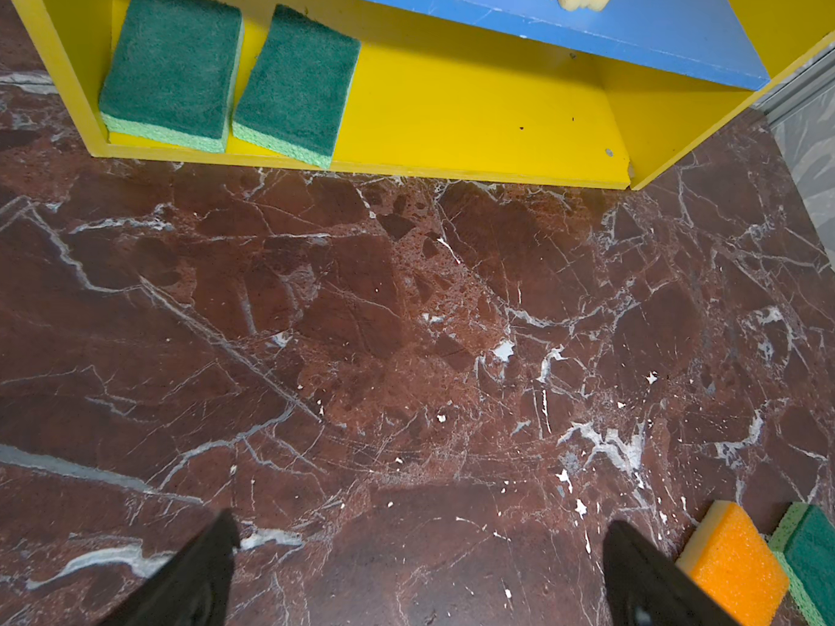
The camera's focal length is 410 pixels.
**Question:** To crop away whatever lies beyond the green sponge located at (166,97), on the side opposite the orange sponge located at (730,563), which edge of the image would you trim, right or left?
**Answer:** left

**Question:** Would a small rightward shift of the gripper, as seen by the wrist camera, take it toward or away from the green sponge located at (166,97)?
**Answer:** away from

**Question:** Does the blue board located at (669,24) come before or after the image centre in a right-to-left scan?
**Answer:** before

